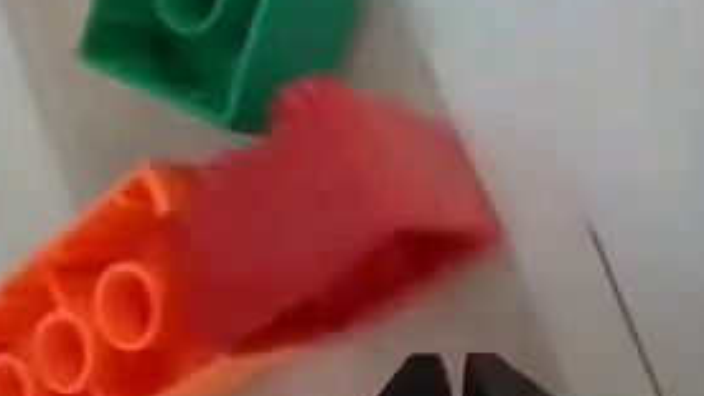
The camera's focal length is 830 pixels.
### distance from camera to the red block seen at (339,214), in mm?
I'd estimate 104 mm.

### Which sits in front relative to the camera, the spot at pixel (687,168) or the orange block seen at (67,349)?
I'd say the spot at pixel (687,168).

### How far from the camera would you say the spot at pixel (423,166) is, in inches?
4.3 in, roughly.

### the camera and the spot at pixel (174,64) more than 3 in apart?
Yes

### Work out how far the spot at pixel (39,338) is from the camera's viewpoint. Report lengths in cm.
Its depth is about 13.4 cm.

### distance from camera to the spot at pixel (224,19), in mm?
Depth: 120 mm.

